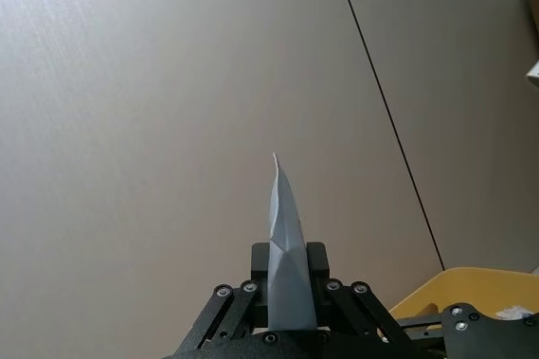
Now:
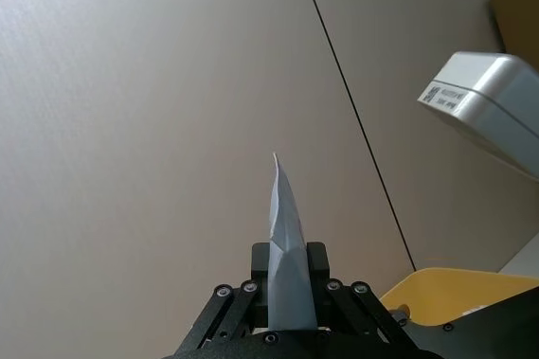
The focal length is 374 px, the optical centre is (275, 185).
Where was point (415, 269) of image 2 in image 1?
[444, 268]
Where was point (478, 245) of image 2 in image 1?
[509, 246]
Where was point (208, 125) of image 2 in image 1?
[244, 123]
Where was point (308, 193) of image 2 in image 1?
[339, 191]
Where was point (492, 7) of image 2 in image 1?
[528, 2]
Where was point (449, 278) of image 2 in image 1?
[480, 279]
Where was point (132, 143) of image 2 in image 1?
[171, 140]
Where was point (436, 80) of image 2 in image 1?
moved
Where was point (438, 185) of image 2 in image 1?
[469, 184]
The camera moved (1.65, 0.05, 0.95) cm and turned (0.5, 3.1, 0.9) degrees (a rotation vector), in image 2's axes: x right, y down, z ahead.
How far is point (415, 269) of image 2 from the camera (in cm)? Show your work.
Match in image 1: (444, 268)
Lens distortion: small
Without the rotation = (444, 268) rotated by (-0.5, -3.1, -0.9) degrees = (422, 267)
Shift in x = 422 - 415 = 7 px, too small to triangulate
Depth by eye: about 61.0 cm
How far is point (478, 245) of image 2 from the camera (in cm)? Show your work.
Match in image 1: (509, 246)
Lens distortion: small
Without the rotation = (509, 246) rotated by (-0.5, -3.1, -0.9) degrees = (483, 244)
Shift in x = 483 - 478 = 5 px, too small to triangulate
Depth by eye: about 69.7 cm
